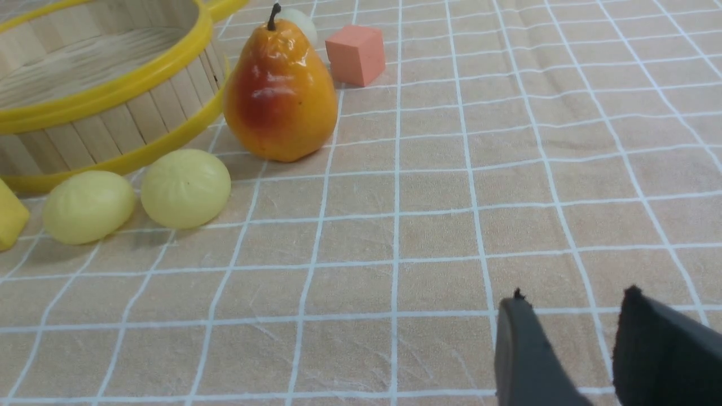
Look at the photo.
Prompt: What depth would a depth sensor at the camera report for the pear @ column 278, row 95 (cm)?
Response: 32.4

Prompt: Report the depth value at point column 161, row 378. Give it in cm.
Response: 25.5

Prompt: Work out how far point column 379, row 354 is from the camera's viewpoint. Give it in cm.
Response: 24.8

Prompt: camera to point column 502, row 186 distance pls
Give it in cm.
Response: 32.3

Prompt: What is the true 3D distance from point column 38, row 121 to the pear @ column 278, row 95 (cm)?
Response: 16.5

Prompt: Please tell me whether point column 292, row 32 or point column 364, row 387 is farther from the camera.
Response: point column 292, row 32

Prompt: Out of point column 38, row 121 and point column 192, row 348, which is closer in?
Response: point column 192, row 348

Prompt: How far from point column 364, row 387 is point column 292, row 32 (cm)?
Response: 22.2

